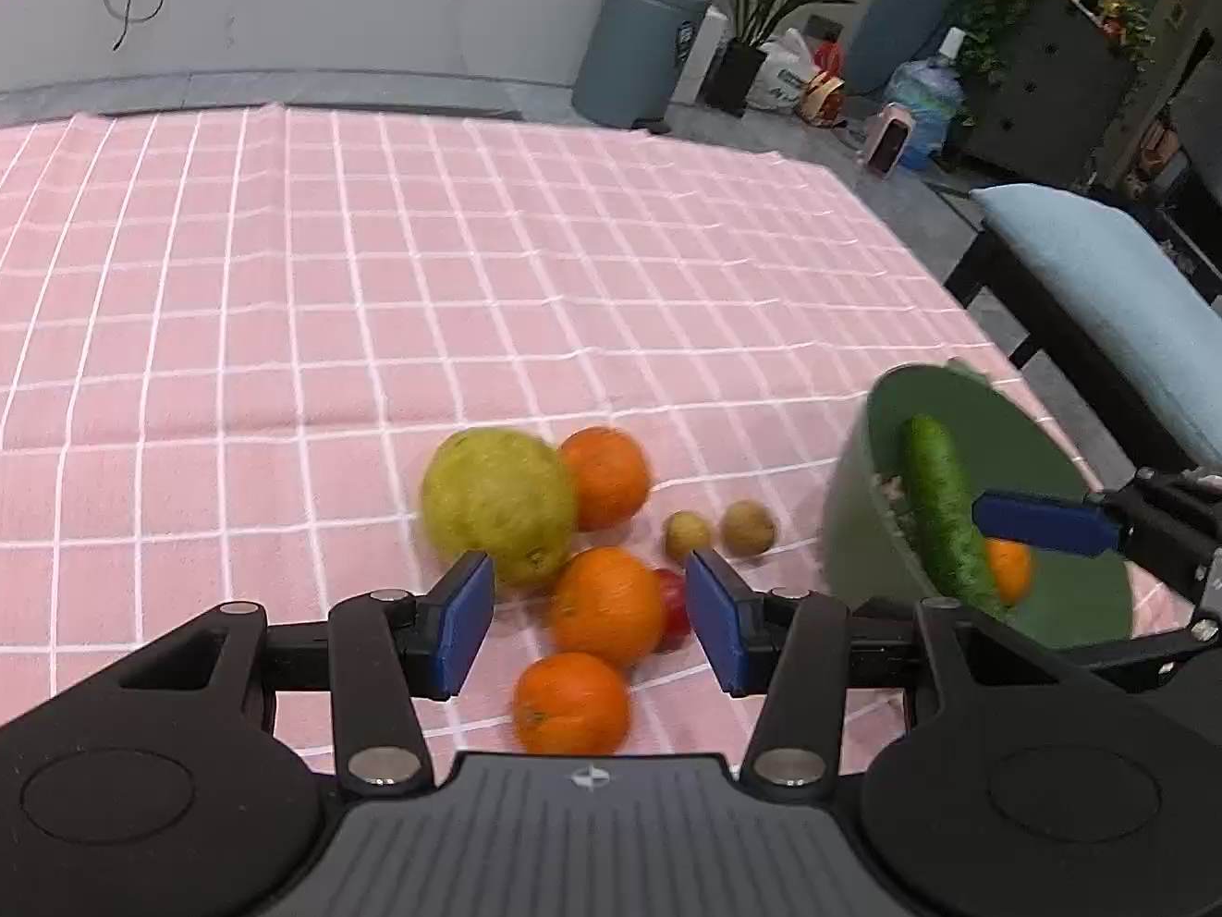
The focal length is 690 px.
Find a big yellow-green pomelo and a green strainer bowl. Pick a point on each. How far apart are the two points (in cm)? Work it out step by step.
Big yellow-green pomelo: pixel (499, 501), depth ≈ 23.5 cm
Green strainer bowl: pixel (1031, 432), depth ≈ 34.8 cm
Difference in the image plane ≈ 29.5 cm
Depth difference = 34.8 - 23.5 = 11.3 cm
Straight-line distance = sqrt(difference in the image plane^2 + depth difference^2) = sqrt(29.5^2 + 11.3^2) = 31.6 cm
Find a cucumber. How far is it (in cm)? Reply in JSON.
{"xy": [943, 503], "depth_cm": 32.7}
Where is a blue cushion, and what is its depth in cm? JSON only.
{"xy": [1123, 302], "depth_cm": 57.5}
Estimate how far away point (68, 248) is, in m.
0.323
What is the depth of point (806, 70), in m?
2.060
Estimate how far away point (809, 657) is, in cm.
8.0
